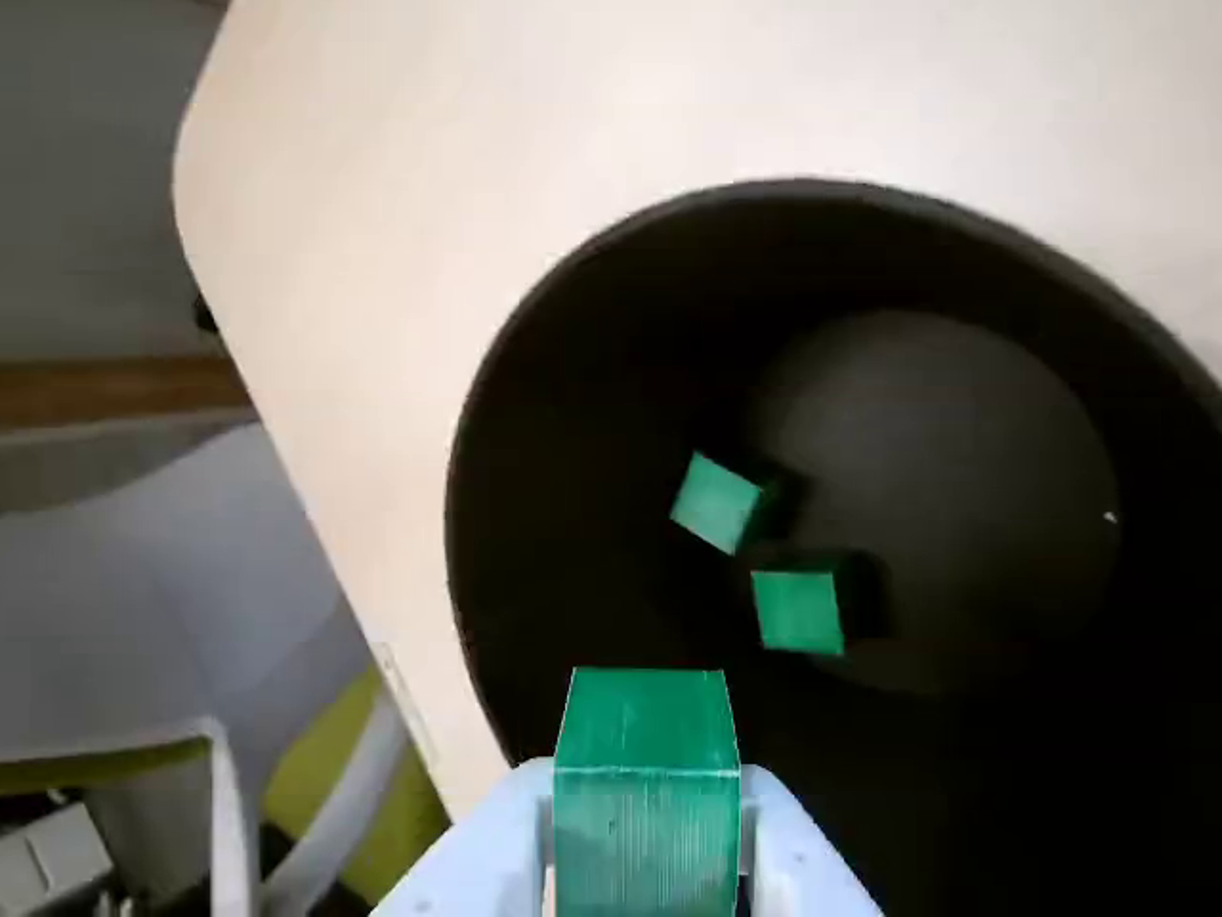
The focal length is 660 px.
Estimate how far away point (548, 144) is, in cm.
18.6
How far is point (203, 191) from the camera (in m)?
0.28
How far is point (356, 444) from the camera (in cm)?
26.7
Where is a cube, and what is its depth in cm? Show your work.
Pixel: (646, 780)
Edges: (552, 791), (739, 791)
Size in the image = 739 - 552 = 187 px
Actual size ≈ 2.2 cm
Distance = focal length * actual size / size in the image = 660 * 2.2 / 187 = 7.8 cm
